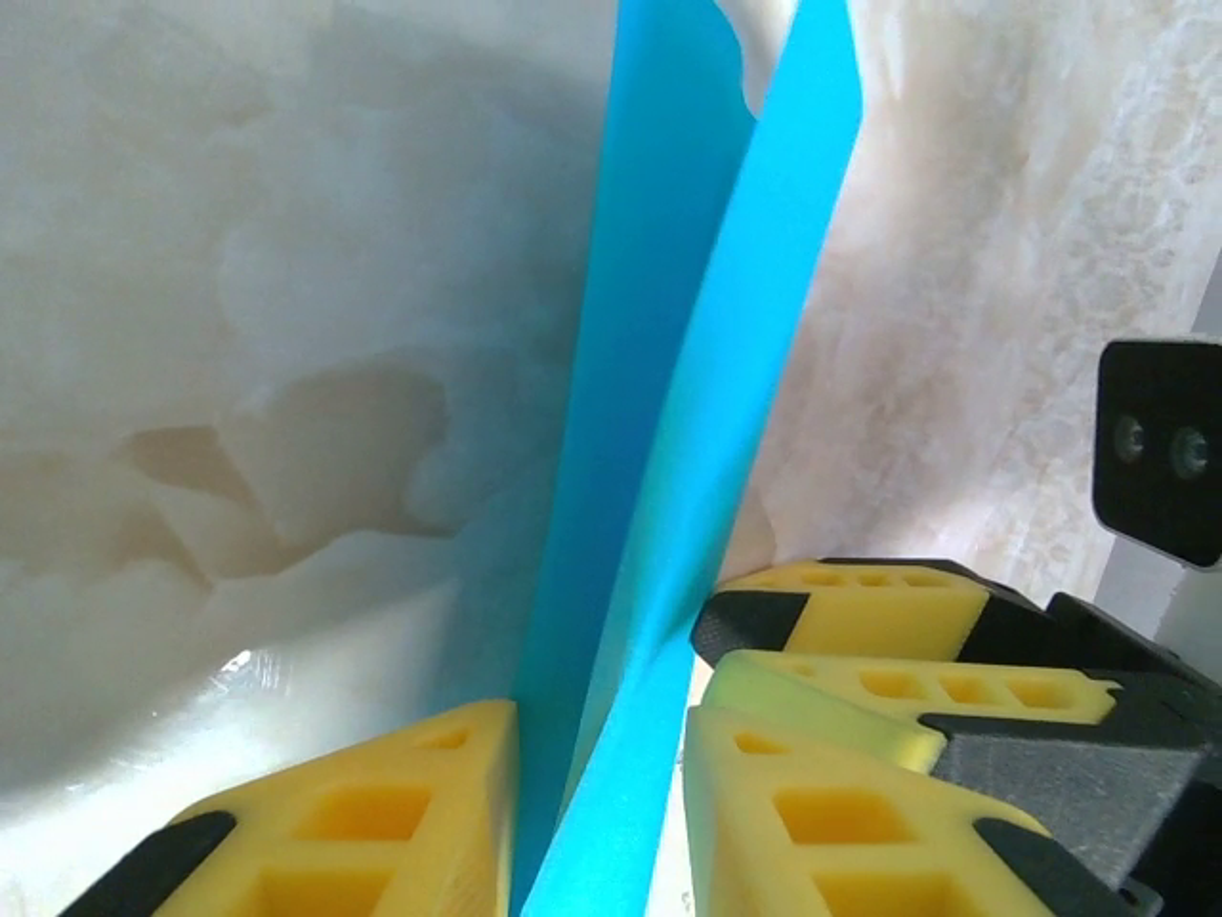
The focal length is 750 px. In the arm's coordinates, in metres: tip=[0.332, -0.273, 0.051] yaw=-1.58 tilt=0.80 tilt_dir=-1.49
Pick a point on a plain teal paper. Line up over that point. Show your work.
Plain teal paper: pixel (596, 870)
Where the gripper would land: (439, 622)
Gap right in the image ≈ 0.028 m
Gap up in the image ≈ -0.071 m
Image right, in the arm's axes = (cos(yaw), sin(yaw)) = (cos(-1.58), sin(-1.58)) = (-0.009, -1.000)
Image up, in the arm's axes = (-sin(yaw), cos(yaw)) = (1.000, -0.009)
Move = gap right · image right + gap up · image up = 0.028 · (-0.009, -1.000) + (-0.071) · (1.000, -0.009) = (-0.071, -0.027) m
Goal = tip + move = (0.332, -0.273) + (-0.071, -0.027) = (0.261, -0.300) m
Distance to move = √((-0.071)² + (-0.027)²) = 0.076 m
Lined up to begin with (within 0.02 m)? 0.076 ≥ 0.02, so no
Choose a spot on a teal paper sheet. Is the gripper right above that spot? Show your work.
Teal paper sheet: pixel (697, 277)
Where the gripper would land: (439, 622)
Gap right in the image ≈ 0.048 m
Gap up in the image ≈ 0.049 m
Image right, in the arm's axes = (cos(yaw), sin(yaw)) = (cos(-1.58), sin(-1.58)) = (-0.009, -1.000)
Image up, in the arm's axes = (-sin(yaw), cos(yaw)) = (1.000, -0.009)
Move = gap right · image right + gap up · image up = 0.048 · (-0.009, -1.000) + 0.049 · (1.000, -0.009) = (0.049, -0.048) m
Goal = tip + move = (0.332, -0.273) + (0.049, -0.048) = (0.381, -0.321) m
Distance to move = √(0.049² + (-0.048)²) = 0.069 m
Lined up (within 0.02 m)? 0.069 ≥ 0.02, so no
